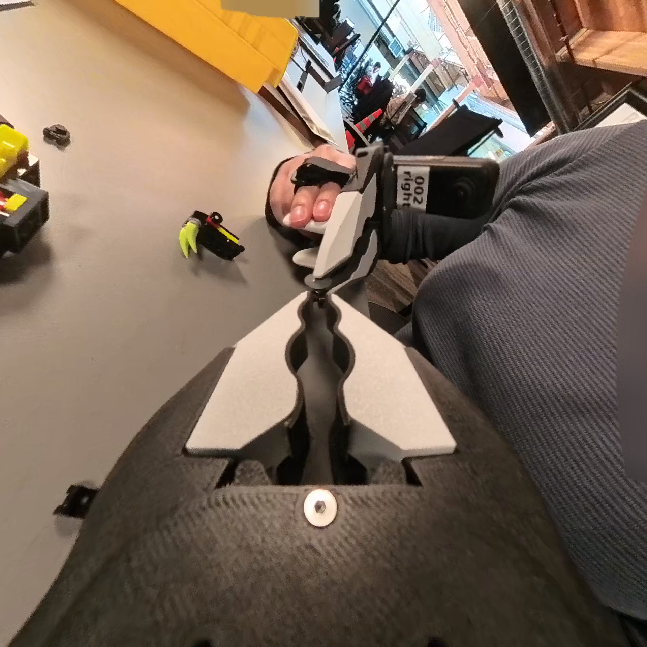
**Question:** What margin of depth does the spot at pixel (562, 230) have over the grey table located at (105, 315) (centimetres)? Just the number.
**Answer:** 10.4

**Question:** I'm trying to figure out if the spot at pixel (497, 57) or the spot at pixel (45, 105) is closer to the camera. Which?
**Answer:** spot at pixel (45, 105)

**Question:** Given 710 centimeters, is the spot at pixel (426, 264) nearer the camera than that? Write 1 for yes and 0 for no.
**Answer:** 1

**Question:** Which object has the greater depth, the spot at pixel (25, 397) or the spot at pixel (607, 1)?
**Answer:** spot at pixel (607, 1)

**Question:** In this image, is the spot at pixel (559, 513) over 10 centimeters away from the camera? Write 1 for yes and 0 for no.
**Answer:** 1

